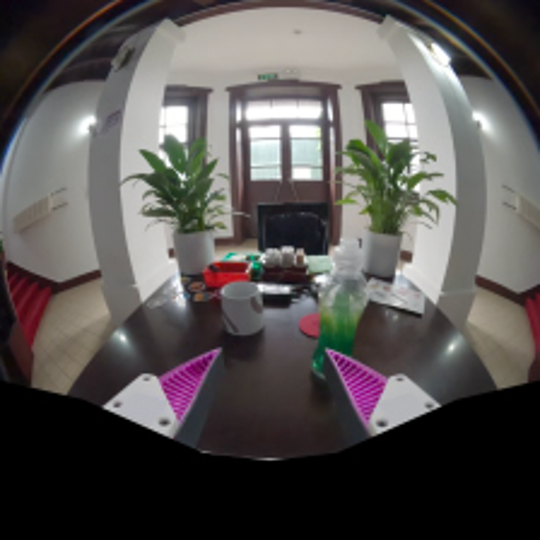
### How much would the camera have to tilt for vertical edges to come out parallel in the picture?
23°.

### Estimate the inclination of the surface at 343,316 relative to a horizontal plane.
87°.

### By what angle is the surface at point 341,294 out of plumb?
22°.

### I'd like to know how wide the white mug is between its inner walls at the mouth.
7.8 centimetres.

